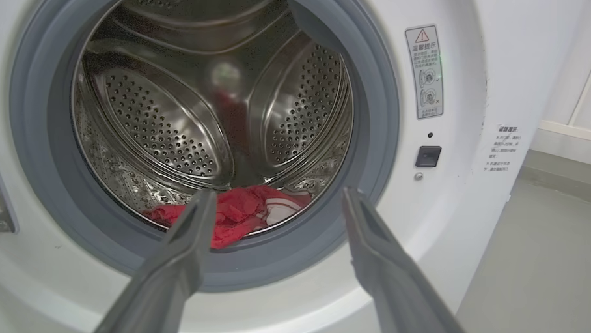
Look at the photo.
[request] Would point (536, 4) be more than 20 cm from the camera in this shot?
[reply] yes
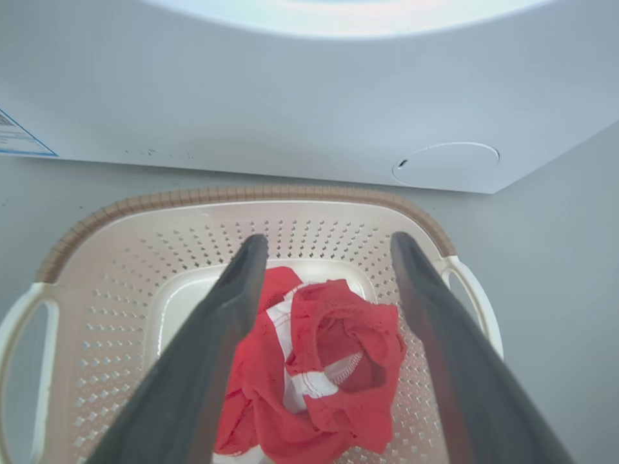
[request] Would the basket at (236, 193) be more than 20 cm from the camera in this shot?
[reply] yes
